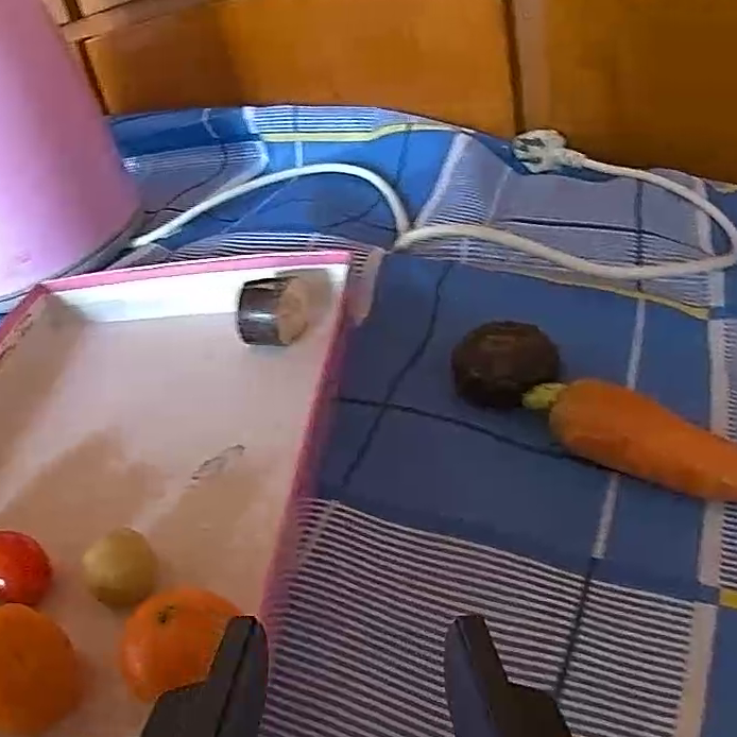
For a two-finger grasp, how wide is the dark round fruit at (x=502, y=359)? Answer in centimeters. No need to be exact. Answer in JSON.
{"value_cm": 5}
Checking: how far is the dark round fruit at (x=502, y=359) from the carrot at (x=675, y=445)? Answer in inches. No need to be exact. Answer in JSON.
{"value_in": 3}
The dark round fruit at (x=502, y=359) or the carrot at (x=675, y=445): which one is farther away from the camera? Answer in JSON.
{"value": "dark round fruit"}
